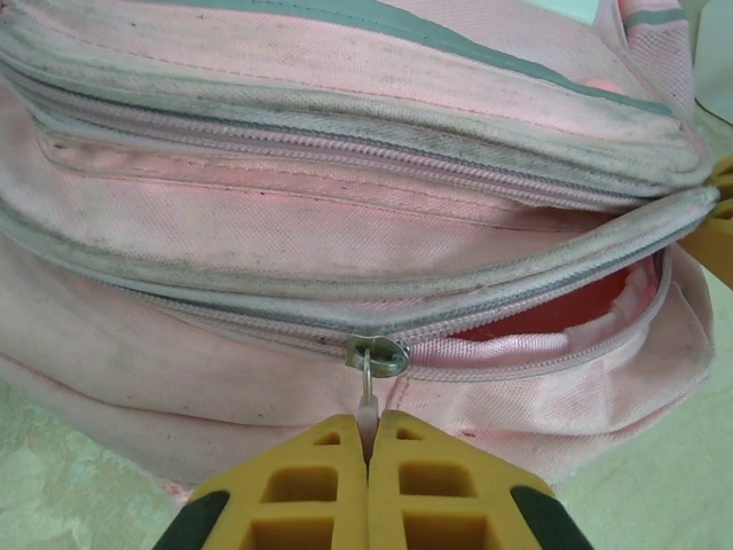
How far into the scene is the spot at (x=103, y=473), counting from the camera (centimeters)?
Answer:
18.3 centimeters.
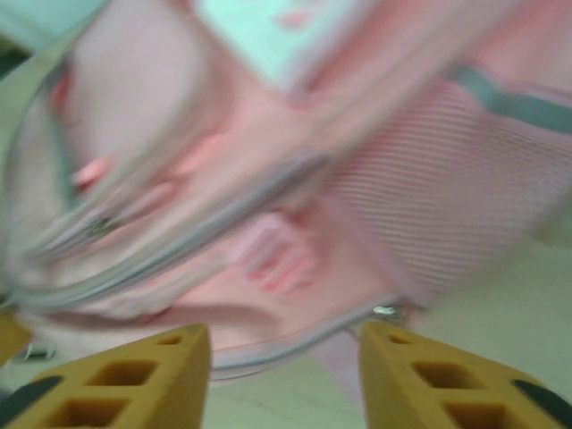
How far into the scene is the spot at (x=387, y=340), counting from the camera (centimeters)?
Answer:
8.0 centimeters.
